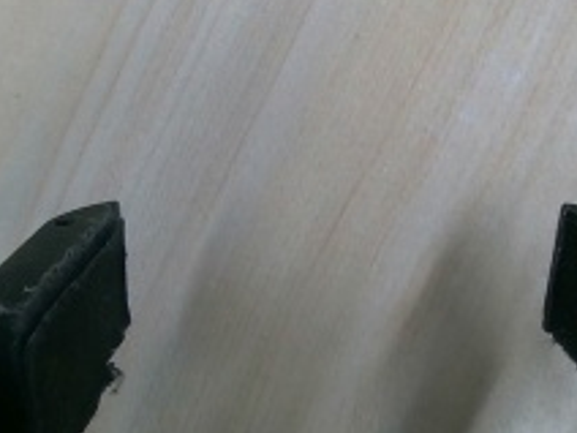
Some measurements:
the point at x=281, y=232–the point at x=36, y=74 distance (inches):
2.6
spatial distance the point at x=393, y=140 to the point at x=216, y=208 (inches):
1.6
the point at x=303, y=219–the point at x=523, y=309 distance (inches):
1.9
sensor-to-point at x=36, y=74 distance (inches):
5.1
